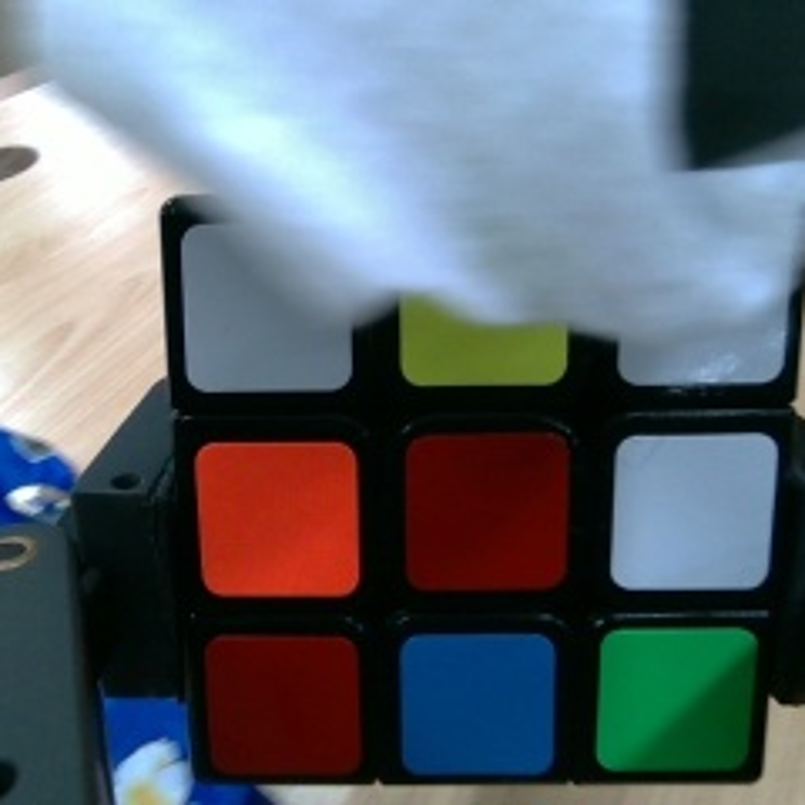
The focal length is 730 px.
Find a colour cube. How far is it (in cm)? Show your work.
Pixel: (477, 534)
Endpoints: (176, 489), (779, 489)
Span in the image = 779 − 176 = 603 px
Real span ≈ 6.0 cm
Distance from the camera = focal length × real span ÷ span in the image = 730 × 6.0 ÷ 603 = 7.3 cm
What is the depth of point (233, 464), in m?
0.073
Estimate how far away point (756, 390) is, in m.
0.070
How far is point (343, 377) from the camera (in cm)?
7.1
